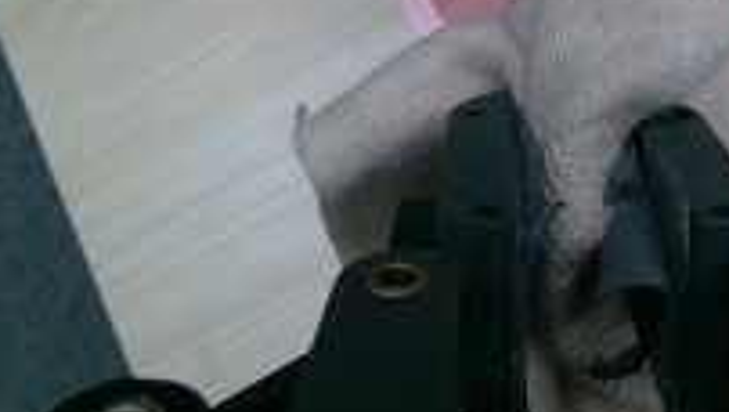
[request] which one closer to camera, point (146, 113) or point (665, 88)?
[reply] point (665, 88)
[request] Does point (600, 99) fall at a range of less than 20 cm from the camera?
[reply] yes
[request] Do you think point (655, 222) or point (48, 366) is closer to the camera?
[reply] point (655, 222)
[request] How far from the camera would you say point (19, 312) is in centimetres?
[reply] about 112.0 cm
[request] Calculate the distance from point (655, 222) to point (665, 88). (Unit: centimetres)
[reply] about 2.2 cm
